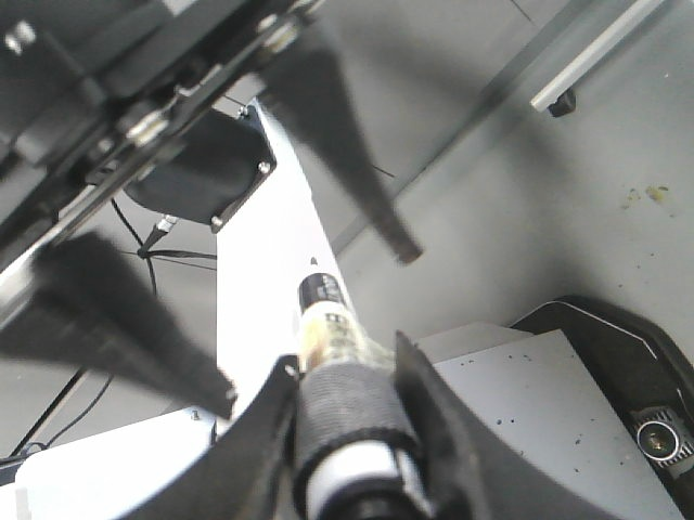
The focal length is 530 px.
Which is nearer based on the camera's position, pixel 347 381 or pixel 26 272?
pixel 347 381

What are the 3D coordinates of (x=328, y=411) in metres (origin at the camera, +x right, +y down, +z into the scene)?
(-0.003, 0.027, 0.087)

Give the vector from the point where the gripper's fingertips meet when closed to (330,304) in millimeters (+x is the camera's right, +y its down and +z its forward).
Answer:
(-7, -16, 31)

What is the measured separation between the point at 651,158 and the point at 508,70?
338 mm

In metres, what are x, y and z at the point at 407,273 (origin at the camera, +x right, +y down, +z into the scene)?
(0.147, 0.060, 1.232)

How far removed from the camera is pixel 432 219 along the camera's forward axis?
3.992ft

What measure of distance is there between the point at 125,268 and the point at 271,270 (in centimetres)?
30.0

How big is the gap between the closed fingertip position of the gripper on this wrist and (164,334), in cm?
8.2

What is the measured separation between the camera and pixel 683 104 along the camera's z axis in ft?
2.962

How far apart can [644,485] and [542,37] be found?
818mm

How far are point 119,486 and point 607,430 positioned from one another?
0.586 meters

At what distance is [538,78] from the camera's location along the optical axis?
109.7 cm

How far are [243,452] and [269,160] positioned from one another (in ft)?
1.308

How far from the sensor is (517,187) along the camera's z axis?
3.556 ft

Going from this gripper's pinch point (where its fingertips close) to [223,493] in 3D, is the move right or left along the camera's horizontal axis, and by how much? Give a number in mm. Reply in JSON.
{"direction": "left", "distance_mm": 17}

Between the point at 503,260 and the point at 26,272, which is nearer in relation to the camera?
the point at 26,272

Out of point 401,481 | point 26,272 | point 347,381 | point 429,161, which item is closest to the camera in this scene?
point 401,481

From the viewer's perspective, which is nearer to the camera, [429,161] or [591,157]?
[591,157]

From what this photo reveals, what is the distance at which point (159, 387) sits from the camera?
162mm

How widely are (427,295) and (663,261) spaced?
456 millimetres

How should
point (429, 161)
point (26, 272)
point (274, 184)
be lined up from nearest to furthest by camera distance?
1. point (26, 272)
2. point (274, 184)
3. point (429, 161)

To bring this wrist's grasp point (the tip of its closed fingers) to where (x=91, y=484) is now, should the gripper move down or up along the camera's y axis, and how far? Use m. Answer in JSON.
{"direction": "down", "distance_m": 0.174}

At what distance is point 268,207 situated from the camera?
451 mm

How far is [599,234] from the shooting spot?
3.119 feet

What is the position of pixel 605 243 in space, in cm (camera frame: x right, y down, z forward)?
(45.7, -0.7, 93.9)

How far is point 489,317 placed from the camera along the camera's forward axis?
1060 millimetres

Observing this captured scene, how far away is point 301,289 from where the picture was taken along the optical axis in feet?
0.554
